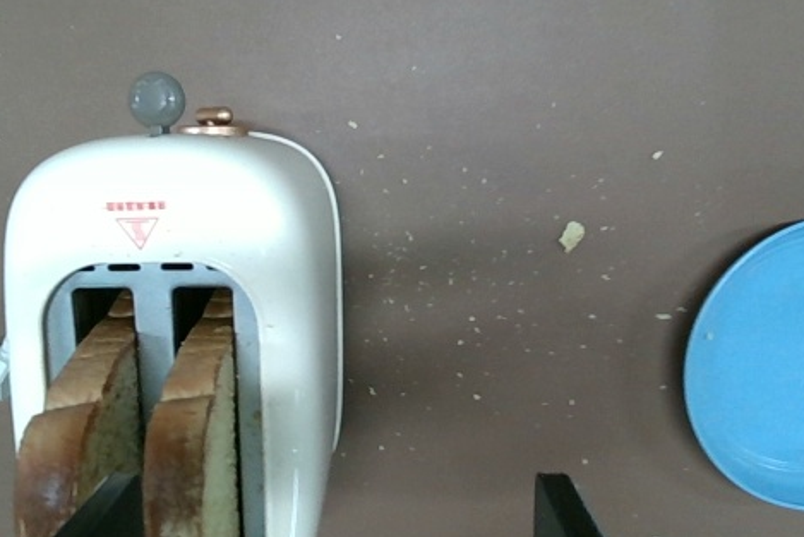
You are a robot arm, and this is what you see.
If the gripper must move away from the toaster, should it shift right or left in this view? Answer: right
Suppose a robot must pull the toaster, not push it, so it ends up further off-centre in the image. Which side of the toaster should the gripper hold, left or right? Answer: left
